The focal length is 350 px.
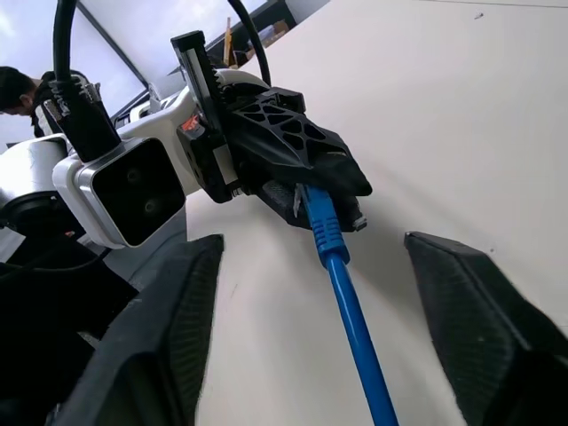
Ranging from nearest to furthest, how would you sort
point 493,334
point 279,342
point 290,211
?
point 493,334 < point 290,211 < point 279,342

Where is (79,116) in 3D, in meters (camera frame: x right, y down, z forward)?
(-0.090, -0.043, 0.155)

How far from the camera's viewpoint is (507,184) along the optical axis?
19.6cm

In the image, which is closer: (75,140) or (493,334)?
(493,334)

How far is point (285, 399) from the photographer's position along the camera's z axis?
0.182 m

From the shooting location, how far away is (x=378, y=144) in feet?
0.923

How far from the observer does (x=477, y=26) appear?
318 mm

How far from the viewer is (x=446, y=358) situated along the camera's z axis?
77 millimetres

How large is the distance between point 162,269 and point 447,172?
0.204 metres

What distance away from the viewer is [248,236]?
0.301 metres

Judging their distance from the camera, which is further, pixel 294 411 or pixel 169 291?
pixel 294 411

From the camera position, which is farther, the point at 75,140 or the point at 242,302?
the point at 242,302

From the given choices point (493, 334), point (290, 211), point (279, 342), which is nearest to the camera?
point (493, 334)

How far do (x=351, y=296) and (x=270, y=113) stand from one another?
0.088 m

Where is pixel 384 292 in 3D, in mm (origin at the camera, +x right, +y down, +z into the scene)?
(58, 44, 194)

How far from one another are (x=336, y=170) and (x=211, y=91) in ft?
0.243

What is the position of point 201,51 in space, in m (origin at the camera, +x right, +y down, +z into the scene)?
(-0.034, -0.071, 0.152)

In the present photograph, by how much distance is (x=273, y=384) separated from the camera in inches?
7.58

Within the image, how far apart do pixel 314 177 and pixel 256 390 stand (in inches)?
5.43

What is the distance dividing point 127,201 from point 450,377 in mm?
146

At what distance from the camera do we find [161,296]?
0.065 metres

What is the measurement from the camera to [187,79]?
6.17 inches

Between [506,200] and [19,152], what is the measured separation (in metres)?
0.336
